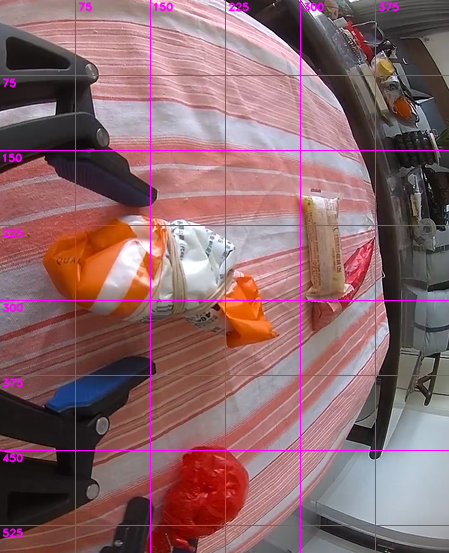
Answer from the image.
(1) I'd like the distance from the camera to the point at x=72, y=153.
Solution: Around 6.0 cm.
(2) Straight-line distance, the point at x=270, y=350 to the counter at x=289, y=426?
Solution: Around 9.5 cm.
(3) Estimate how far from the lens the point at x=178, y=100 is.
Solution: Around 12.8 cm.
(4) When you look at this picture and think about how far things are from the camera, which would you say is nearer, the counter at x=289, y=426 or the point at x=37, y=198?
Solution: The point at x=37, y=198.
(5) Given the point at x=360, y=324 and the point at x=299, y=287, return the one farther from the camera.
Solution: The point at x=360, y=324.
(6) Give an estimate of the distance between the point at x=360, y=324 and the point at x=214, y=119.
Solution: Around 30.1 cm.
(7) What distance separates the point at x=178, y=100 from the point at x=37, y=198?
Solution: Around 10.5 cm.
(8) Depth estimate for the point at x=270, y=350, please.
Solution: Around 17.9 cm.
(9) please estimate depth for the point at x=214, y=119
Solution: Around 14.6 cm.
